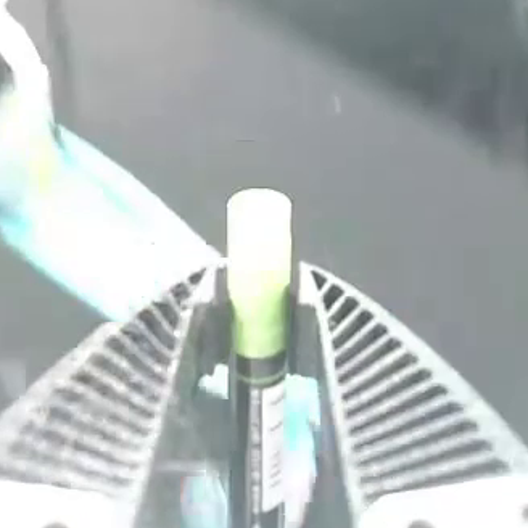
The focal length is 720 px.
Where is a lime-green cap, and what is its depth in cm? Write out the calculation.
Location: (256, 211)
Edges: (227, 273), (290, 273)
Size in pixels = 290 - 227 = 63 px
Real size: about 1.1 cm
Depth = focal length * real size / size in pixels = 720 * 1.1 / 63 = 12.6 cm
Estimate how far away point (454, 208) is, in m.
0.441
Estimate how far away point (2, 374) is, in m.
0.331
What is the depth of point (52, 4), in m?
0.504
